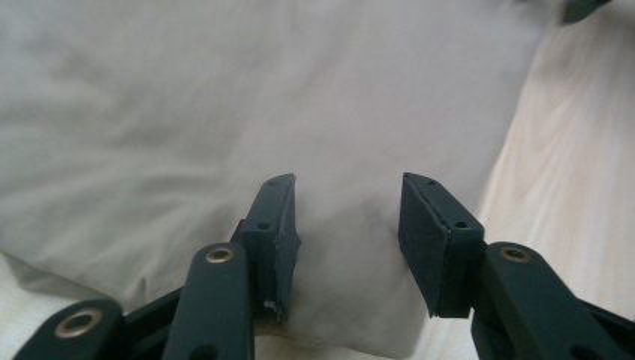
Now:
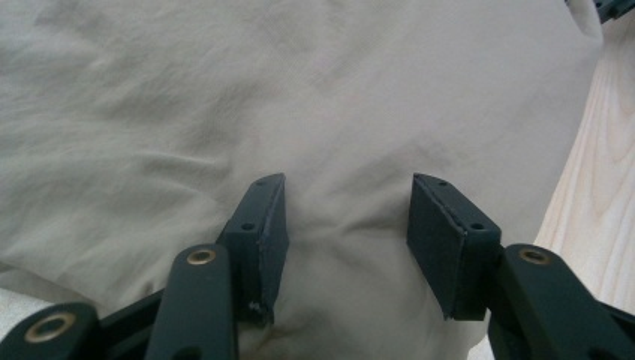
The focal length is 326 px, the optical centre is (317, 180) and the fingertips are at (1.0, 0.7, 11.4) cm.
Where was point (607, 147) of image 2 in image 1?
[531, 137]
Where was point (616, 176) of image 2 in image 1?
[538, 161]
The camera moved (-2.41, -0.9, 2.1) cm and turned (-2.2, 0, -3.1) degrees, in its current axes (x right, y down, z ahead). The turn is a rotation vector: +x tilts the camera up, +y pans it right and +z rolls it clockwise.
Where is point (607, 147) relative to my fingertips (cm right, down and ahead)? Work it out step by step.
Same point in image 1: (531, 137)
Lens distortion: small
With the camera's turn undone = (531, 137) rotated by (2.2, 0, 3.1) degrees = (534, 136)
Shift in x = 534 - 607 = -73 px
Pixels from centre = 534 - 317 = 217 px
Depth = (focal length × move right - pixels from centre × move ahead) / shift = (326 × (-2.41) - 217 × 2.1) / (-73) = (-785.66 - 455.7) / (-73) = -1241.36 / (-73) = 17.0 cm
Right of the camera ≈ 15.3 cm
Down from the camera ≈ -1.7 cm
Offset = (right, down, depth) - fingertips = (15.3, -1.7, 17.0) - (1.0, 0.7, 11.4) = (14.3, -2.4, 5.6) cm
If I closed now, would that point be between the fingertips? no
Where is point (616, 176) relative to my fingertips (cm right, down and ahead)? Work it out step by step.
Same point in image 1: (538, 161)
Lens distortion: small
With the camera's turn undone = (538, 161) rotated by (2.2, 0, 3.1) degrees = (540, 160)
Shift in x = 540 - 616 = -76 px
Pixels from centre = 540 - 317 = 223 px
Depth = (focal length × move right - pixels from centre × move ahead) / shift = (326 × (-2.41) - 223 × 2.1) / (-76) = (-785.66 - 468.3) / (-76) = -1253.96 / (-76) = 16.5 cm
Right of the camera ≈ 15.3 cm
Down from the camera ≈ -0.2 cm
Offset = (right, down, depth) - fingertips = (15.3, -0.2, 16.5) - (1.0, 0.7, 11.4) = (14.3, -0.9, 5.1) cm
If I closed now, would that point be between the fingertips? no
